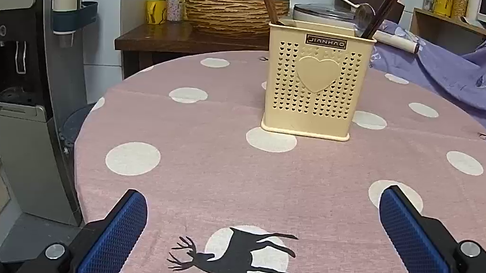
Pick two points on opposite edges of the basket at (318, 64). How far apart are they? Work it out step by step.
True size ≈ 13.0 cm
Opposite edges: (268, 74), (361, 86)
Size in pixels = √((361 − 268)² + (86 − 74)²) = 94 px
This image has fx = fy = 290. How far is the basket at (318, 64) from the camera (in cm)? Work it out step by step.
Depth = focal length × true size / size in pixels = 290 × 13.0 / 94 = 40.1 cm
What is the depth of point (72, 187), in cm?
87.1
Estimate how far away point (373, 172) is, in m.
0.358
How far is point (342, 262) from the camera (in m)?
0.226
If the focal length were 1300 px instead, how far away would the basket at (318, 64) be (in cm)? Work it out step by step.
Depth = focal length × true size / size in pixels = 1300 × 13.0 / 94 = 179.8 cm
